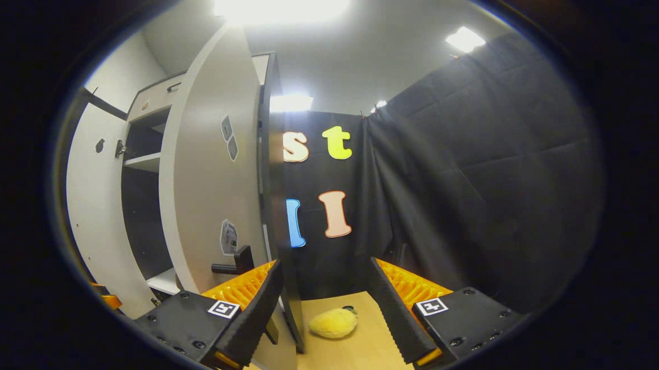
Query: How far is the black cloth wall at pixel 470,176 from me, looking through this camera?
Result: 53.1 cm.
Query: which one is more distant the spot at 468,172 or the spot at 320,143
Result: The spot at 320,143.
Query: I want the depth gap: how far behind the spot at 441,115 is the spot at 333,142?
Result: 48.9 cm.
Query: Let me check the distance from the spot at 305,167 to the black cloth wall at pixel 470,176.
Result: 83.8 cm.
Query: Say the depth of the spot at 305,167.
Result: 102.3 cm.
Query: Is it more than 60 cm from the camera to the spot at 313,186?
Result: Yes.
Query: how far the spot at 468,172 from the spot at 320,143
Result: 84.9 cm.
